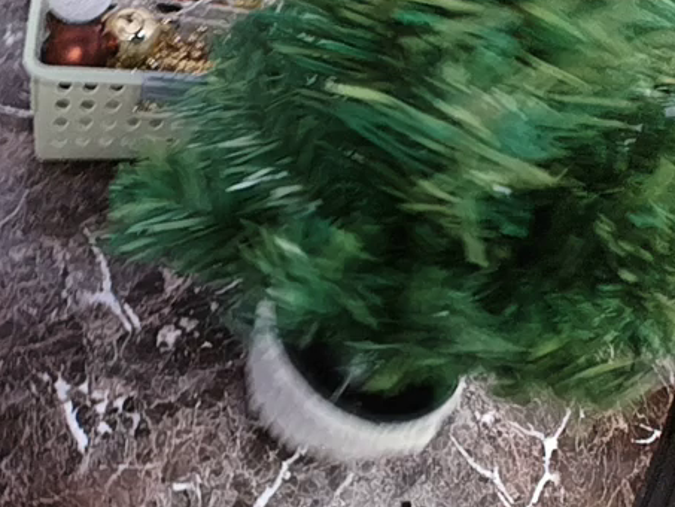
I want to know how far point (143, 406) is from the camera. I need it in centimetres. Answer in a sentence.
From the viewpoint of this photo, point (143, 406) is 24.4 cm away.
the depth at point (46, 172) (centimetres)? Answer in a sentence.
The distance between the lens and point (46, 172) is 28.3 cm.
Work out which of point (243, 349) and point (639, 231) is closer to the camera. Answer in a sentence.
Of point (243, 349) and point (639, 231), the one in front from the camera's view is point (639, 231).
Quick one: depth of point (632, 495) (centimetres)? Answer in a sentence.
As far as I can tell, point (632, 495) is 36.7 cm from the camera.
